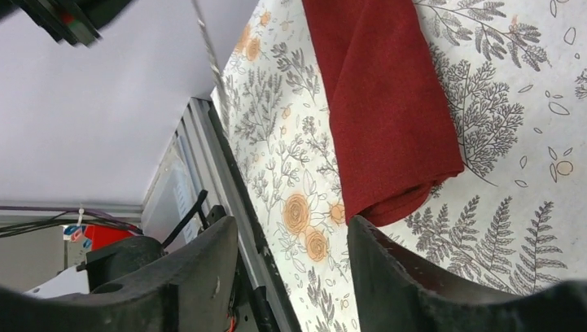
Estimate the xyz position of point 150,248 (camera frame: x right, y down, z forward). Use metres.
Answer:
(-0.142, 0.082, 0.344)

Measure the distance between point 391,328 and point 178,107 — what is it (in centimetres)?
55.5

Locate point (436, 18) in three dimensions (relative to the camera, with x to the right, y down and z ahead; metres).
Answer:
(0.101, -0.104, 0.250)

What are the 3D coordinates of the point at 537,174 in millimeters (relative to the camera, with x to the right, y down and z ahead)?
(133, 5, 190)

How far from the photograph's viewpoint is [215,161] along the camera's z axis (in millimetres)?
481

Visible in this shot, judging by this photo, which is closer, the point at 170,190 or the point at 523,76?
the point at 523,76

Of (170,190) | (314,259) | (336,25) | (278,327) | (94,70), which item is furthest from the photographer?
(170,190)

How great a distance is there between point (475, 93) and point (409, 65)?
0.153 ft

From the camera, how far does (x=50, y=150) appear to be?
0.540 m

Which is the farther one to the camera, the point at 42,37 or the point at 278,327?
the point at 42,37

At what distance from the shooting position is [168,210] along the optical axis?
0.589 m

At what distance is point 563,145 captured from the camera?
0.183m

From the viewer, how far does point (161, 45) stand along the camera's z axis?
19.36 inches

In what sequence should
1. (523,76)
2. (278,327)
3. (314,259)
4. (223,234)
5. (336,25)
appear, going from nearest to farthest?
1. (223,234)
2. (523,76)
3. (336,25)
4. (314,259)
5. (278,327)

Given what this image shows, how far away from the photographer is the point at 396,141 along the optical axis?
23.1cm

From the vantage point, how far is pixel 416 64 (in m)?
0.239

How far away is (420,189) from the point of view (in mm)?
227

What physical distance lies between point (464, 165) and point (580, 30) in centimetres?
9.0

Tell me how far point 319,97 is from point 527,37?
172 mm

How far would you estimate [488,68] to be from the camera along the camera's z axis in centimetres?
21.8

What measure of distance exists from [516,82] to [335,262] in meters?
0.185

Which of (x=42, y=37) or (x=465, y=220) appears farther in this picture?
(x=42, y=37)

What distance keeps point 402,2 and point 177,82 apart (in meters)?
0.386
